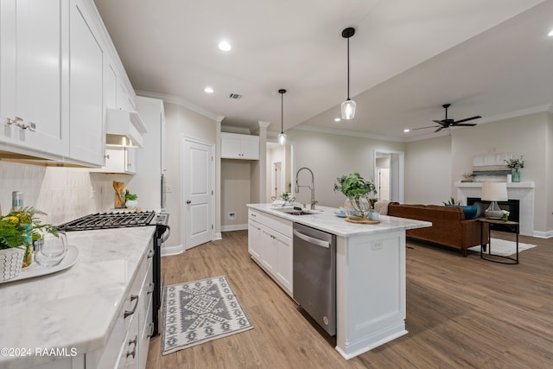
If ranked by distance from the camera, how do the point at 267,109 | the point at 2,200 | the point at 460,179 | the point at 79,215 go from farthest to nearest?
the point at 460,179 > the point at 267,109 > the point at 79,215 > the point at 2,200

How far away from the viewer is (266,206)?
3.29m

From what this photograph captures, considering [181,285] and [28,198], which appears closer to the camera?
[28,198]

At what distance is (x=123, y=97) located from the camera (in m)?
2.29

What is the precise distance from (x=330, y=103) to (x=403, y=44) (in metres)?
1.80

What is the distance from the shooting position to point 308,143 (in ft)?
21.1

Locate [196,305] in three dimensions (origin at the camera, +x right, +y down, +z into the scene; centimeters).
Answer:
(-82, 125, 229)

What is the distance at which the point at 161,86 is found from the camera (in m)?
3.43

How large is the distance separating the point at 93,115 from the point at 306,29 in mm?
1956

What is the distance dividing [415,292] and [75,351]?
2991 mm

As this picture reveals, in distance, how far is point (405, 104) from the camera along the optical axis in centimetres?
467

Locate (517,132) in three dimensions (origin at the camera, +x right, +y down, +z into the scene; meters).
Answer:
(5.66, -1.22, 5.22)

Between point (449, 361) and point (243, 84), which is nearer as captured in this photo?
point (449, 361)

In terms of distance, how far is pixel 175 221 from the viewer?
3.86 meters

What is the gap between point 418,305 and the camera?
2273mm

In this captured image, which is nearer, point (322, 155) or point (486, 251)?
point (486, 251)

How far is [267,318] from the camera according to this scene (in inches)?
82.0

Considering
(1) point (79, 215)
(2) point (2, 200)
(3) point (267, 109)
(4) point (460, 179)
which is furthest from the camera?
(4) point (460, 179)

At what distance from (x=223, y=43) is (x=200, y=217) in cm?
313

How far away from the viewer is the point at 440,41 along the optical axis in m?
2.24

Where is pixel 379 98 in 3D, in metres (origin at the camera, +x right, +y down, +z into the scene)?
(2.00, -1.68, 4.30)

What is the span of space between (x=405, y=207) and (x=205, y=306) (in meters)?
3.96

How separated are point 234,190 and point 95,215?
374cm
